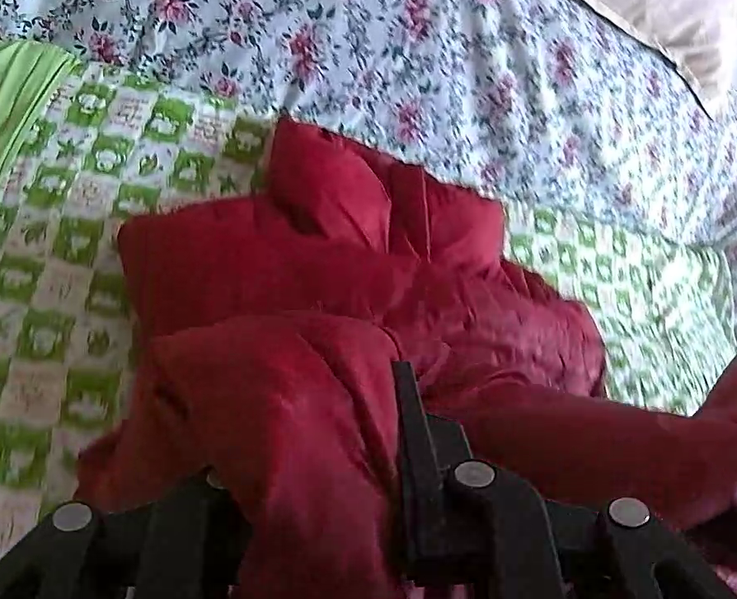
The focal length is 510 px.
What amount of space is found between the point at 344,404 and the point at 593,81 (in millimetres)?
613

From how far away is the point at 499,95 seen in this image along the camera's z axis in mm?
535

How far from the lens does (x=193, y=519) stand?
0.074m

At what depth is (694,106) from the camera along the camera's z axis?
2.266 ft

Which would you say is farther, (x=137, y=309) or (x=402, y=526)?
(x=137, y=309)

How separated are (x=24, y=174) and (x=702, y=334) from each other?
3.239ft

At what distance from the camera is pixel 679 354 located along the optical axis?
0.663 meters

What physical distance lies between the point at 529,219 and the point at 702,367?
384 millimetres

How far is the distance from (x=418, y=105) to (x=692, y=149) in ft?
1.825

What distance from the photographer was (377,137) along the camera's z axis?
556mm

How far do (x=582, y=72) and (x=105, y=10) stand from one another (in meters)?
0.537

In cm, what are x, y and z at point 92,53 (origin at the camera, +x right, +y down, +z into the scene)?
(-27.8, -24.2, 41.4)

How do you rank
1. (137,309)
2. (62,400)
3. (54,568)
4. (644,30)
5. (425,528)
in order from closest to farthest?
1. (54,568)
2. (425,528)
3. (62,400)
4. (137,309)
5. (644,30)

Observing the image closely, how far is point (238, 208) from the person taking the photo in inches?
16.60

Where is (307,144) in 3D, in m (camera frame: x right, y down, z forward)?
(-0.056, -0.144, 0.457)

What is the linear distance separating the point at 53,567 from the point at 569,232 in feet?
2.309

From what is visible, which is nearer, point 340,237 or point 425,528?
point 425,528

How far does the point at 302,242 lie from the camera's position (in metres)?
0.354

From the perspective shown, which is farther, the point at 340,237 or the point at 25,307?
the point at 340,237

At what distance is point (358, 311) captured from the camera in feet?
1.098

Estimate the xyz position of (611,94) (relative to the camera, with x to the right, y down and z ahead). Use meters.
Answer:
(0.335, -0.270, 0.595)

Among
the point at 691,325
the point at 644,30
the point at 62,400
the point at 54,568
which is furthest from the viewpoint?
the point at 691,325

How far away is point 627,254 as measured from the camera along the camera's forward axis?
28.35 inches
